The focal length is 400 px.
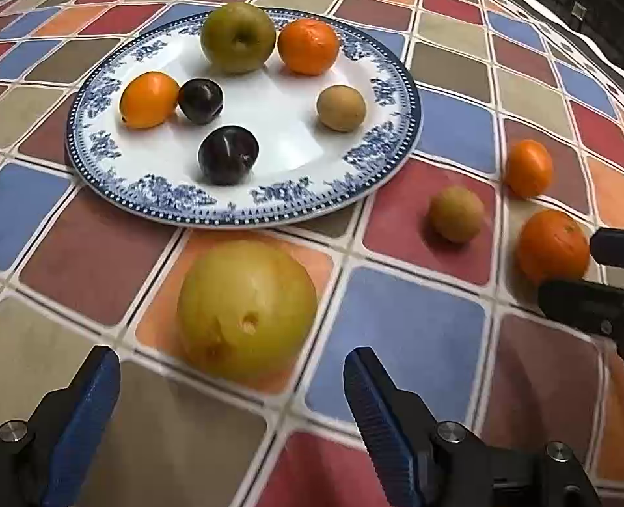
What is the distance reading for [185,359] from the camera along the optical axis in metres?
0.148

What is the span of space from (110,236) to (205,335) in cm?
9.4

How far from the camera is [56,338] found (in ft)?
0.475

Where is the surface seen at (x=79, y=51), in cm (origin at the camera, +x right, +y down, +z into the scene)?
(-19.0, -17.6, 26.7)

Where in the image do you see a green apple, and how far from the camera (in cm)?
(238, 38), 21.6 cm

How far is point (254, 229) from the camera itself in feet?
0.596

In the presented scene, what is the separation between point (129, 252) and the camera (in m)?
0.171

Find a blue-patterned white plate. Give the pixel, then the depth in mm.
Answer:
[172, 199], 174 mm

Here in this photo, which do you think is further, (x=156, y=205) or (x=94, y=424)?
(x=156, y=205)

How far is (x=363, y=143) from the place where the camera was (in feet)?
0.668

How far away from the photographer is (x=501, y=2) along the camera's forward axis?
38.8cm

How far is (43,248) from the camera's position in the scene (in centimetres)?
16.7

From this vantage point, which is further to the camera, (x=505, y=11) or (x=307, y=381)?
(x=505, y=11)

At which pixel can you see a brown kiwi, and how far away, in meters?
(341,108), 0.202 meters

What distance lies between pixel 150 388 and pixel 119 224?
0.084 m

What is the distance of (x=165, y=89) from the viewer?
19.9 cm

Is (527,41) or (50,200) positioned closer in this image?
(50,200)

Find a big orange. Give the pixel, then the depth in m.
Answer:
(552, 246), 0.158 m

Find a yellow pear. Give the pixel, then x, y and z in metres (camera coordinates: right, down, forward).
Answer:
[246, 310], at (-0.019, 0.017, 0.115)

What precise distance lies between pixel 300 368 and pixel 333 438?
0.031 meters

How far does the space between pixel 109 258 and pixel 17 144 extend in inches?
5.12

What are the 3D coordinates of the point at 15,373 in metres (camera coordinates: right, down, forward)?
(-0.126, 0.054, 0.133)

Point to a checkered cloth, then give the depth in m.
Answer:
(399, 329), 0.163 m
